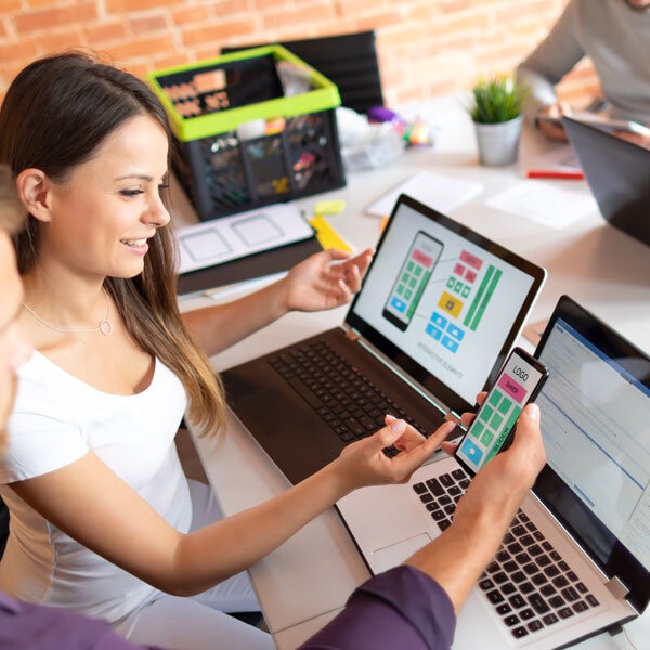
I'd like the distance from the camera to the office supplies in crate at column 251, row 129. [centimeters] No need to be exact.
Looks like 215 cm.
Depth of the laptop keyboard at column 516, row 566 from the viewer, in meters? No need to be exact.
Its depth is about 1.29 m.
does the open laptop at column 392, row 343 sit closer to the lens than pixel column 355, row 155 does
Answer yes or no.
Yes.
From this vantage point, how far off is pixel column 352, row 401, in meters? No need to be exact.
1.59 m, roughly.
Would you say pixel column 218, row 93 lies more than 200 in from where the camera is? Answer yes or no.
No.
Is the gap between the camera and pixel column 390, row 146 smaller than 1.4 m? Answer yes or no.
No.
